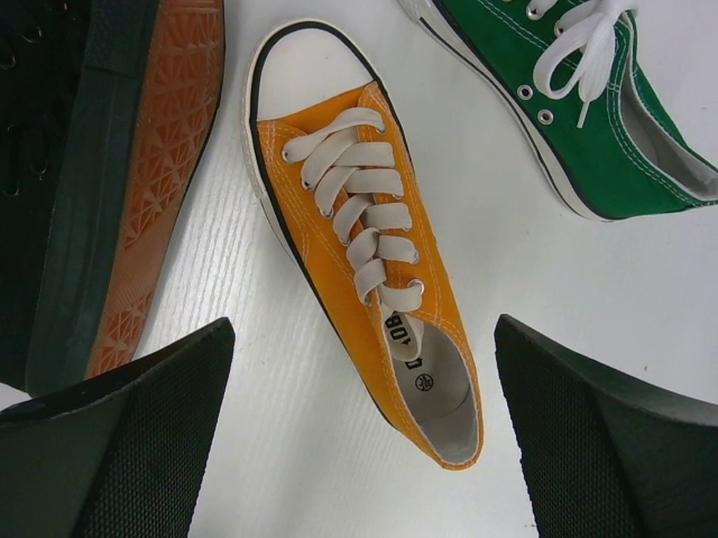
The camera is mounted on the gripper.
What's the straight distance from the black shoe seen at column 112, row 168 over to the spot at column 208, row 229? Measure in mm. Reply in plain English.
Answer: The distance from the black shoe seen at column 112, row 168 to the spot at column 208, row 229 is 92 mm.
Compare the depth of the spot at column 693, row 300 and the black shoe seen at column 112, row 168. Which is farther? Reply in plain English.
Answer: Of the two, the spot at column 693, row 300 and the black shoe seen at column 112, row 168, the farther is the spot at column 693, row 300.
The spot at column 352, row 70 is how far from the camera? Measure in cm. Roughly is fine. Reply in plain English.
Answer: Seen from the camera, the spot at column 352, row 70 lies at a depth of 22 cm.
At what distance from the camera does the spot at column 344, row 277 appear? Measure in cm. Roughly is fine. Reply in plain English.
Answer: The spot at column 344, row 277 appears at a camera distance of 23 cm.
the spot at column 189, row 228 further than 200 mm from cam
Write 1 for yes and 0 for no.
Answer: 1
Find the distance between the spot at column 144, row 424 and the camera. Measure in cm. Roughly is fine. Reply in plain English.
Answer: From the lens, the spot at column 144, row 424 is about 9 cm away.
